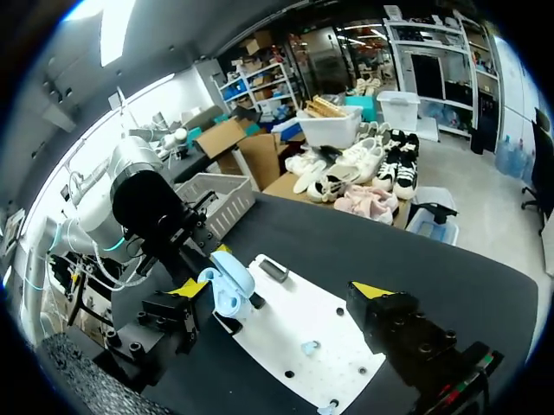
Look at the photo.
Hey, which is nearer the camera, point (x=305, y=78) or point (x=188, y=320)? It's point (x=188, y=320).
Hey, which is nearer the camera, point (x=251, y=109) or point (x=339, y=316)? It's point (x=339, y=316).
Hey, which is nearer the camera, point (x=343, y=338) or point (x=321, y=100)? It's point (x=343, y=338).
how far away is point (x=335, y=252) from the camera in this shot About 32.5 centimetres from the camera.
